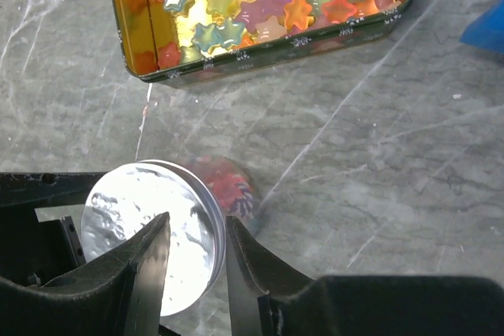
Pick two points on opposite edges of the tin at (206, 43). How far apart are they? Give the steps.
Real span ~ 15.8 cm
Opposite edges: (120, 43), (363, 43)
Span in pixels = 363 - 120 = 243 px
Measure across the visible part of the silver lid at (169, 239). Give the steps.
Real span ~ 8.3 cm
Opposite edges: (94, 185), (217, 275)
Span in pixels = sqrt((217 - 94)**2 + (275 - 185)**2) = 152 px
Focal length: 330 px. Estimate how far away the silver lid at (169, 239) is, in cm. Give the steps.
Depth = focal length * real span / span in pixels = 330 * 8.3 / 152 = 18.0 cm
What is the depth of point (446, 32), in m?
0.20
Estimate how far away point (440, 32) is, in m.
0.20
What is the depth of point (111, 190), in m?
0.18
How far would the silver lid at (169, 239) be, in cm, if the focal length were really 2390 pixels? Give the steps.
Depth = focal length * real span / span in pixels = 2390 * 8.3 / 152 = 130.5 cm
